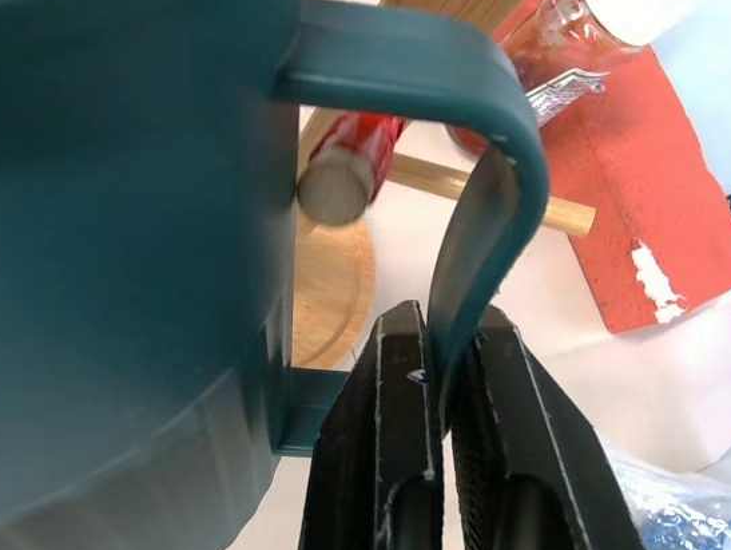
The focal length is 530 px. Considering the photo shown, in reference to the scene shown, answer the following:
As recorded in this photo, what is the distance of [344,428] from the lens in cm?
6.6

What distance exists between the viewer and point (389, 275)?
0.959ft

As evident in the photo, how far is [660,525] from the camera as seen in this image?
0.795 ft

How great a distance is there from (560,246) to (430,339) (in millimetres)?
297

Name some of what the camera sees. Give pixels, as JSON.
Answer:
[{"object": "peg", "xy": [567, 214]}]

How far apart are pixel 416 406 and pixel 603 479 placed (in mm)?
23

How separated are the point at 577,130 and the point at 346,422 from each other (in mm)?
318

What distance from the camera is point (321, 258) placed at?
0.884ft

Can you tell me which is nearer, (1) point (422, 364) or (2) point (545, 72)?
(1) point (422, 364)

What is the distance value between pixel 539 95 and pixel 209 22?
0.874 feet

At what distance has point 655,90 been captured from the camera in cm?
34.8

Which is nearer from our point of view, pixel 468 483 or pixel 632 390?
pixel 468 483

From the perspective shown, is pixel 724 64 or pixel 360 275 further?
pixel 724 64

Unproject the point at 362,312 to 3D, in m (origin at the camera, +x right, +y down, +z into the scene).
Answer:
(-0.001, 0.019, 0.271)

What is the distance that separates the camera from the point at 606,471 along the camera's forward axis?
0.062m

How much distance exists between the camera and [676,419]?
0.335 m

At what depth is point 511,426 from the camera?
6.3 cm

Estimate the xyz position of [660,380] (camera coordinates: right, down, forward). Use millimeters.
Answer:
(195, 70, 342)
